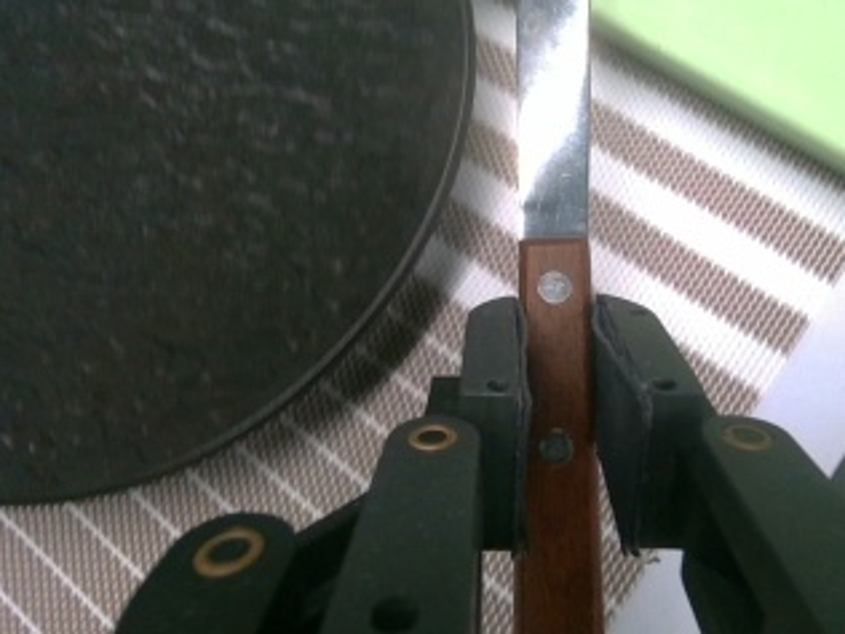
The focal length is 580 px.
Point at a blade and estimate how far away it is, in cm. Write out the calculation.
Position in the image: (546, 212)
Opposite edges: (520, 115), (586, 115)
Span in pixels = 586 - 520 = 66 px
Physical span: about 1.1 cm
Depth = focal length * physical span / span in pixels = 580 * 1.1 / 66 = 9.7 cm
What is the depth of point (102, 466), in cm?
13.0
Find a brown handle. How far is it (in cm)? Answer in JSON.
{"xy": [557, 587], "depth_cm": 8.5}
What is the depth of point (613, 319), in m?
0.091
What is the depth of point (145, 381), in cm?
13.9
